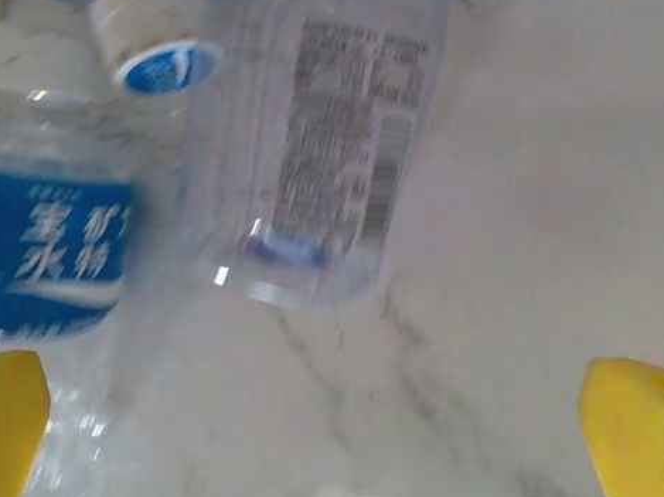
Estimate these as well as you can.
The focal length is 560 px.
the white cap seen at 149,16 gripper-relative location (mm)	left 41, up 49, forward 69
the blue-labelled bottle seen at 21,241 horizontal side vs hand	left
the blue-labelled bottle seen at 21,241 forward separation from the jaw tips along the approach axis (mm)	58
